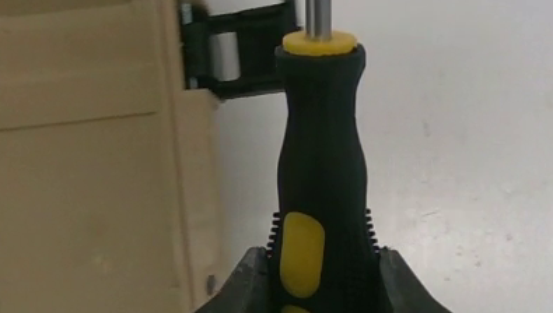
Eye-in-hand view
Along the viewing axis, the point at (464,118) lies beyond the screwdriver at (321,192) by 0.352 m.
Looking at the point at (184,94) and the point at (149,127), the camera sits closer to the point at (184,94).
From where the picture was taken, the point at (448,27) is about 0.477 m away.
